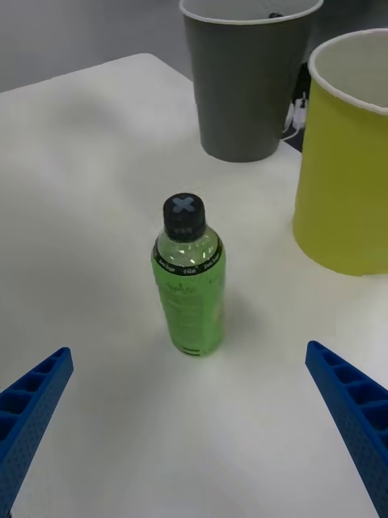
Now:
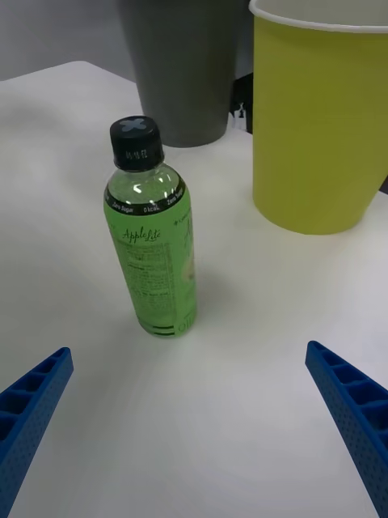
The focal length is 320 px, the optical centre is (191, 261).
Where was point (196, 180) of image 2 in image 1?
[242, 199]
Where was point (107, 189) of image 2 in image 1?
[156, 246]
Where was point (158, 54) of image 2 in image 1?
[219, 77]
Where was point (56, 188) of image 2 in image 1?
[113, 193]
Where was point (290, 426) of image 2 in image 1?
[288, 457]
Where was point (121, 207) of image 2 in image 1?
[166, 265]
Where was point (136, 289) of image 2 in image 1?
[171, 320]
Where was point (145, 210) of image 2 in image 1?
[185, 271]
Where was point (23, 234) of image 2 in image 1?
[80, 237]
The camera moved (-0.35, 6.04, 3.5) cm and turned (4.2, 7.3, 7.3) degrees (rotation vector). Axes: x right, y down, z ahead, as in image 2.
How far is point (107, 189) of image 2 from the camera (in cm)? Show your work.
Same point in image 1: (156, 246)
Lens distortion: small
Without the rotation = (156, 246) rotated by (-4.2, -7.3, -7.3) degrees = (114, 277)
Parallax in y = 277 − 189 = 88 px
Pixels from centre = 277 − 261 = 16 px
Depth = (focal length × move down − pixels from centre × move ahead) / parallax = (320 × 6.04 − 16 × 3.5) / 88 = (1932.8 − 56) / 88 = 1876.8 / 88 = 21.3 cm
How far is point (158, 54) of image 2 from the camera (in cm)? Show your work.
Same point in image 1: (219, 77)
Lens distortion: small
Without the rotation = (219, 77) rotated by (-4.2, -7.3, -7.3) degrees = (157, 107)
Parallax in y = 107 − 54 = 53 px
Pixels from centre = 107 − 261 = -154 px
Depth = (focal length × move down − pixels from centre × move ahead) / parallax = (320 × 6.04 − (-154) × 3.5) / 53 = (1932.8 − (-539)) / 53 = 2471.8 / 53 = 46.6 cm
